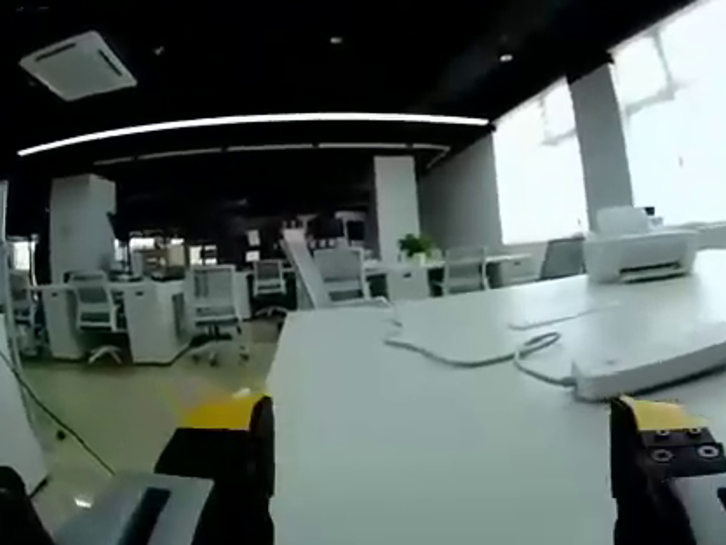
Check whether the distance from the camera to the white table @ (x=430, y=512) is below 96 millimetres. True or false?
false
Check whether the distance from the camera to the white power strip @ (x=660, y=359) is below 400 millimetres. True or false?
true
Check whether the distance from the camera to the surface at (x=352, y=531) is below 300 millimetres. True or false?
true
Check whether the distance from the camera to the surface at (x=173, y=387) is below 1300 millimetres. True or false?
false
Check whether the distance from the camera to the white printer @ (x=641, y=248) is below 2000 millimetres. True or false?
true
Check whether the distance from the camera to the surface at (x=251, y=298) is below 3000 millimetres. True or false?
false
